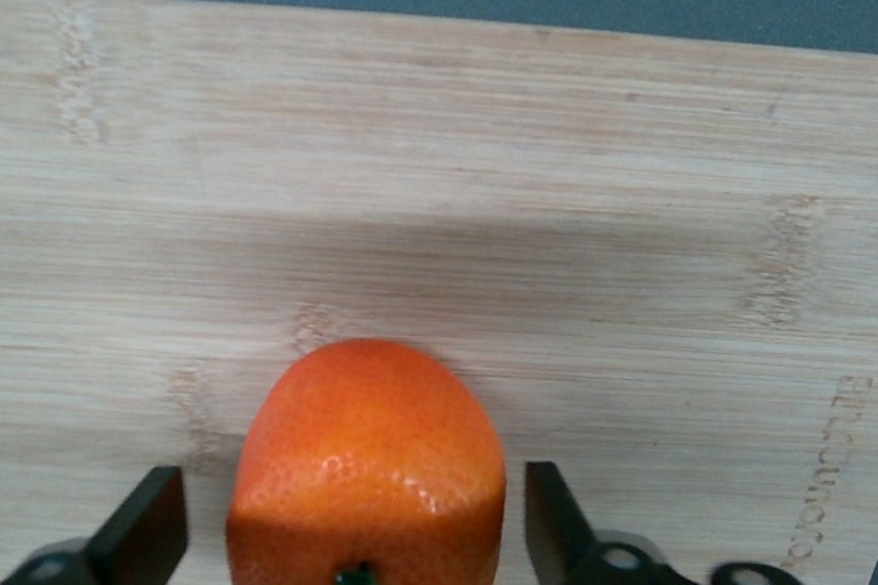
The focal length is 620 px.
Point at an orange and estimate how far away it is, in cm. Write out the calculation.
Position in the image: (365, 523)
Endpoints: (234, 494), (504, 494)
Span in the image = 504 - 234 = 270 px
Actual span ≈ 5.8 cm
Depth = focal length × actual span / span in the image = 620 × 5.8 / 270 = 13.3 cm
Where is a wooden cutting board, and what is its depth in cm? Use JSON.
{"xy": [147, 198], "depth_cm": 15.6}
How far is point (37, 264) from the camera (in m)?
0.161
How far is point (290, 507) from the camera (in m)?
0.124
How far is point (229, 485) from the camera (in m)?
0.181
